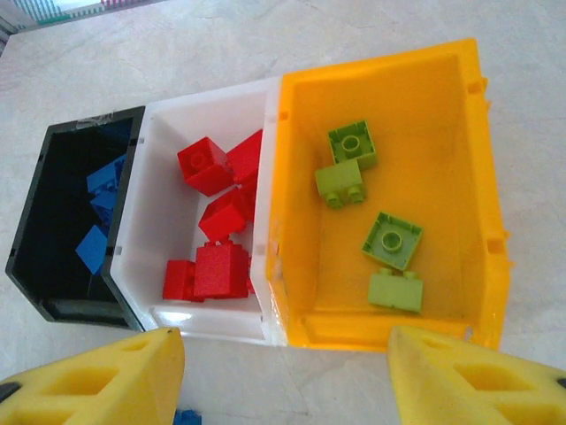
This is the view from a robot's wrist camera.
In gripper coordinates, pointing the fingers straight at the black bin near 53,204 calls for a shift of 21.3 cm left and 6.2 cm down.
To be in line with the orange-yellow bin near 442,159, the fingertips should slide 11.9 cm right.
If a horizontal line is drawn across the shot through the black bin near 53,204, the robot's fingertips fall below it.
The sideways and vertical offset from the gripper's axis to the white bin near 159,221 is 9.8 cm left and 5.6 cm down.
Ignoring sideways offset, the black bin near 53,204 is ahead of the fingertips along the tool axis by 22.4 cm.
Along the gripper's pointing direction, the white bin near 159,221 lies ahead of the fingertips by 17.8 cm.
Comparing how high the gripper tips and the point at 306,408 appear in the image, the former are higher.
